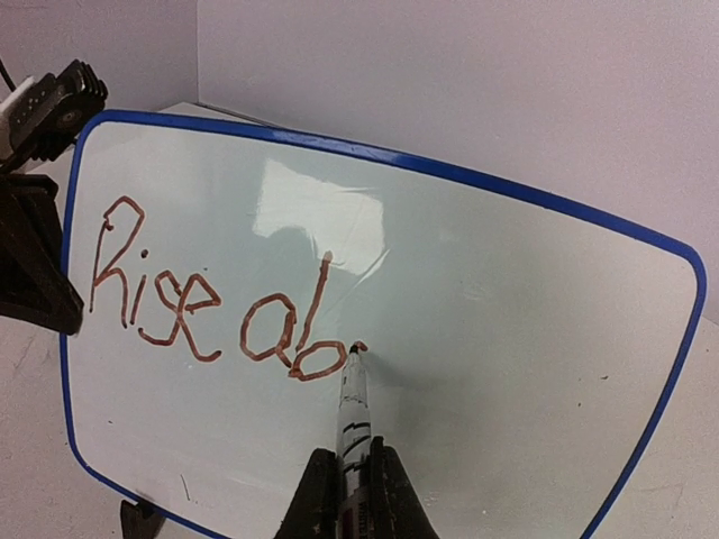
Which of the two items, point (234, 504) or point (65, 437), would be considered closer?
point (234, 504)

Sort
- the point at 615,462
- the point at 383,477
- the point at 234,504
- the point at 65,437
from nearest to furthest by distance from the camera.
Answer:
the point at 383,477 < the point at 615,462 < the point at 234,504 < the point at 65,437

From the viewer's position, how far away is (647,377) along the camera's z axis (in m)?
0.129

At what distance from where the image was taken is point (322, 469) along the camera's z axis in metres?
0.079

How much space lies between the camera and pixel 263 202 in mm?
141

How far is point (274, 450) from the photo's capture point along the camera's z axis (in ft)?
0.516

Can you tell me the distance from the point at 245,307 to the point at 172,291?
35 millimetres

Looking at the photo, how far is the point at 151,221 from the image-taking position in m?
0.150

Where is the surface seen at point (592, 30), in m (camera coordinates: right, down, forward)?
(0.297, -0.295, 0.350)

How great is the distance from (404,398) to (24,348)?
33.1 centimetres

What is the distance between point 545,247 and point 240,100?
2.407 ft

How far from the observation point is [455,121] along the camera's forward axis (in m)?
0.521

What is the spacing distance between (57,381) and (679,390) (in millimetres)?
600

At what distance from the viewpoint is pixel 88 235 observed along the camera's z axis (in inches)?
6.14

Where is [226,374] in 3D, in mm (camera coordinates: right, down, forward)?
(-53, 44, 155)

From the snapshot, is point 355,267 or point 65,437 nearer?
point 355,267

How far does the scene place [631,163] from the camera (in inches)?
16.10

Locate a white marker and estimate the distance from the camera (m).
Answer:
(355, 404), 0.110 m
